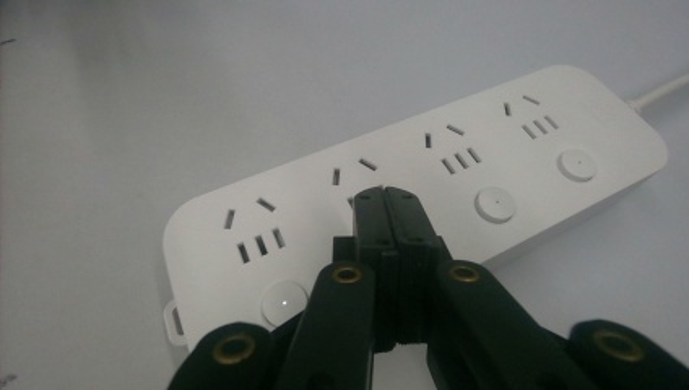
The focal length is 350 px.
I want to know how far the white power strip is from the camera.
roughly 5.5 inches
